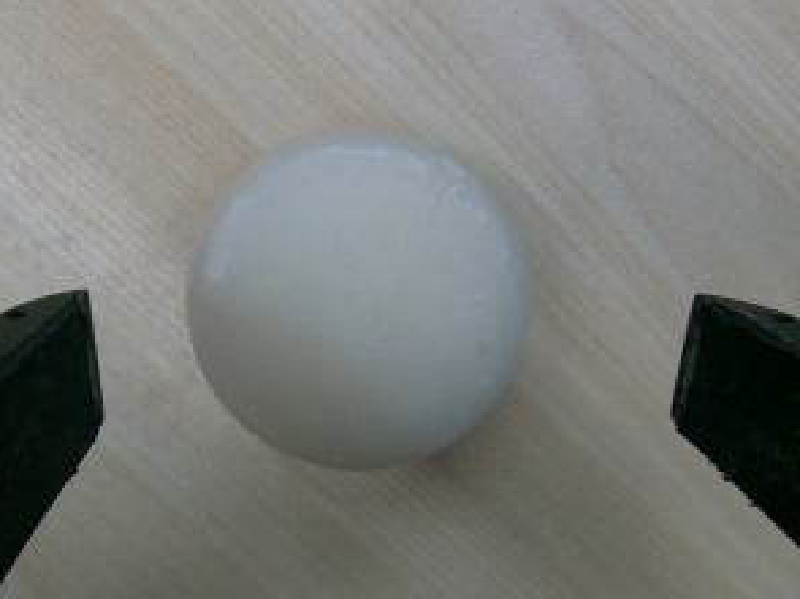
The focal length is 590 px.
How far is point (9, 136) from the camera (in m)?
0.139
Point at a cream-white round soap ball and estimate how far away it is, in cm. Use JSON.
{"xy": [359, 288], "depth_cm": 10.9}
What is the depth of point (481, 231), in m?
0.109
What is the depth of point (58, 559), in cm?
15.0
